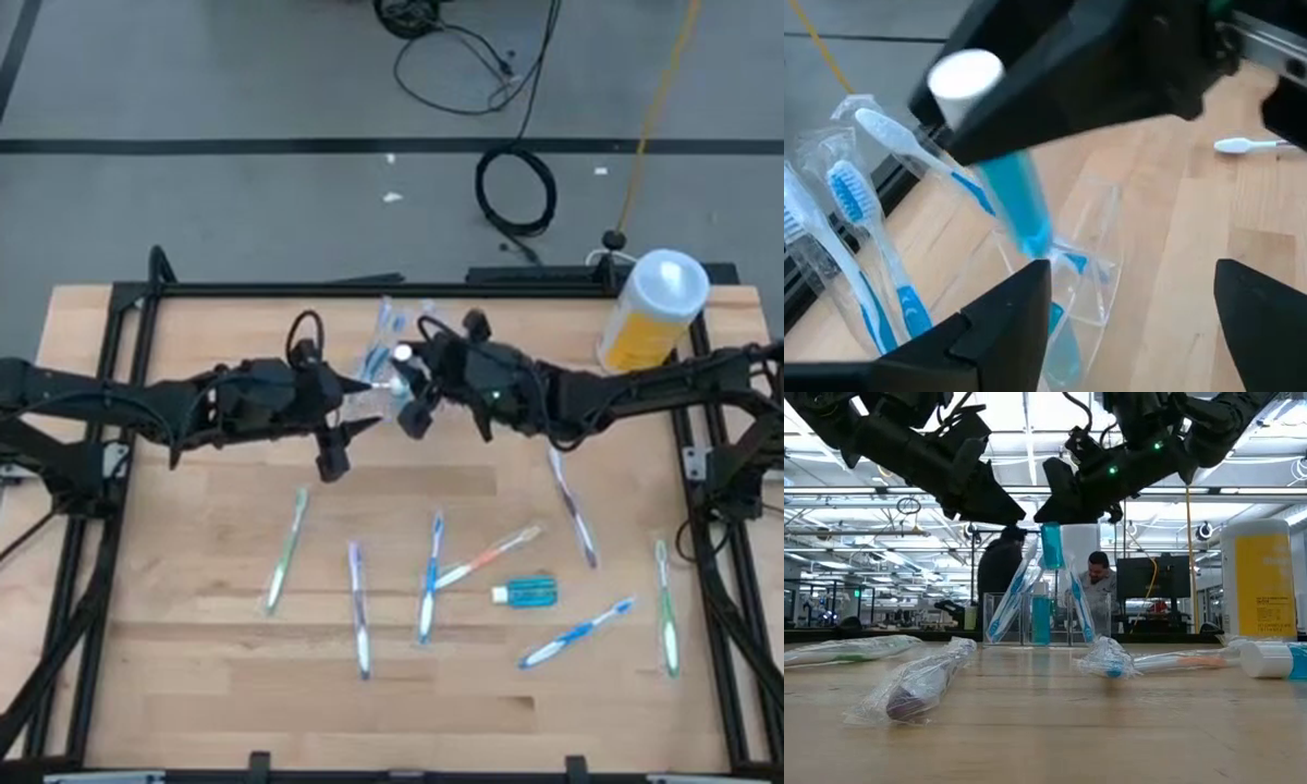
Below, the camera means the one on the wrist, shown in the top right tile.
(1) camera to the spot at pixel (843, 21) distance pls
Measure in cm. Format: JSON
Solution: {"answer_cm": 350.8}
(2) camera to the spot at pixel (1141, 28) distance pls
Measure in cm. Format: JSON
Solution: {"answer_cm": 11.1}
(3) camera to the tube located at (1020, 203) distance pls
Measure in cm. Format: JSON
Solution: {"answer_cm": 16.2}
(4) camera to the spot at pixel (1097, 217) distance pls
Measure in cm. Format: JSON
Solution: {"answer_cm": 34.9}
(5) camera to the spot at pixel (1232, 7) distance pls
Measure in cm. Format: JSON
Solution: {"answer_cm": 10.3}
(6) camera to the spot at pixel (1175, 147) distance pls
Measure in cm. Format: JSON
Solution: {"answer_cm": 39.3}
